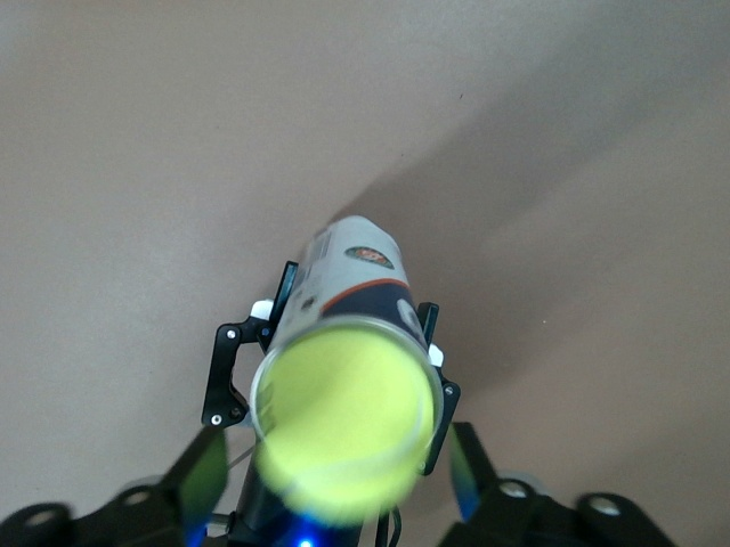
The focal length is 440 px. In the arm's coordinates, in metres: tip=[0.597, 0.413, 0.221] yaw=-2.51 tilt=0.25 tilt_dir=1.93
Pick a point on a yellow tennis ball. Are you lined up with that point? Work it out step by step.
Yellow tennis ball: at (343, 398)
Going straight down, the gripper lands at: (338, 435)
Error right in the image ≈ 0.005 m
Error up in the image ≈ 0.025 m
Image right, in the arm's axes = (cos(yaw), sin(yaw)) = (cos(-2.51), sin(-2.51)) = (-0.807, -0.590)
Image up, in the arm's axes = (-sin(yaw), cos(yaw)) = (0.590, -0.807)
Move = error right × image right + error up × image up = 0.005 × (-0.807, -0.590) + 0.025 × (0.590, -0.807) = (0.011, -0.023) m
Goal = tip + move = (0.597, 0.413) + (0.011, -0.023) = (0.608, 0.390) m
Distance to move = √(0.011² + (-0.023)²) = 0.025 m
Lined up (within 0.02 m)? 0.025 ≥ 0.02, so no
